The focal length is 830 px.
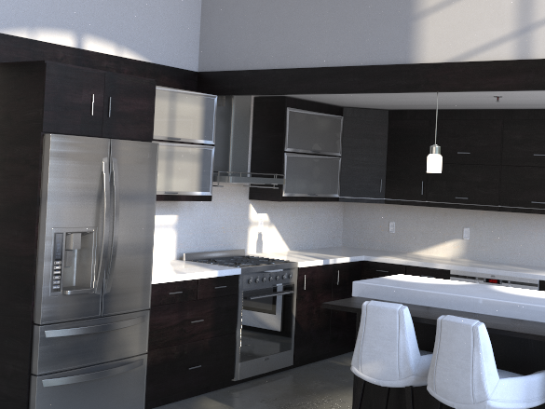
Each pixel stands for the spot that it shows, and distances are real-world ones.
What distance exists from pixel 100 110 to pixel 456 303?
2.44m

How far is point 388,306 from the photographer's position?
4389mm

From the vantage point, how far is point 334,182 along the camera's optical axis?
7784 mm

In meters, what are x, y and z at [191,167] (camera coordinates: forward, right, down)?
(6.21, -0.60, -0.28)

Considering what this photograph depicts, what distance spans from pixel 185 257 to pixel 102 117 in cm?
176

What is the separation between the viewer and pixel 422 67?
5446 mm

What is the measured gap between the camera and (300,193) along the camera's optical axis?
7.35 metres

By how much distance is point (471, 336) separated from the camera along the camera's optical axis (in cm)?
393

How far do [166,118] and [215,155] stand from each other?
0.86 meters

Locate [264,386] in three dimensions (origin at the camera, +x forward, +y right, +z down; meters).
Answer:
(6.33, -0.06, 1.37)

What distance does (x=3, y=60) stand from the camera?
17.3ft

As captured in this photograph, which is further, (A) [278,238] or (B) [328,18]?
(A) [278,238]

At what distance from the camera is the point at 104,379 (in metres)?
5.23

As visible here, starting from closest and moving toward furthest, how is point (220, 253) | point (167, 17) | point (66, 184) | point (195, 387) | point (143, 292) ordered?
point (66, 184), point (143, 292), point (195, 387), point (167, 17), point (220, 253)

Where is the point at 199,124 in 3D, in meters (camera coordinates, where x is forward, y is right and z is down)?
(6.25, -0.54, -0.60)

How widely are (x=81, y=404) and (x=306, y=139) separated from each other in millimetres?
3229

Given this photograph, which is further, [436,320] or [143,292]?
[143,292]

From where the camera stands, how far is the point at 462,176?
7.43 metres

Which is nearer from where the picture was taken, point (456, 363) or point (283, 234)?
point (456, 363)

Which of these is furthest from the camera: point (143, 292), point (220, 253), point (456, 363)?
point (220, 253)

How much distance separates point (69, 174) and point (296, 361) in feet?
9.49

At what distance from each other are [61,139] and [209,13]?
7.34 ft

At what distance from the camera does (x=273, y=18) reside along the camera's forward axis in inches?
246
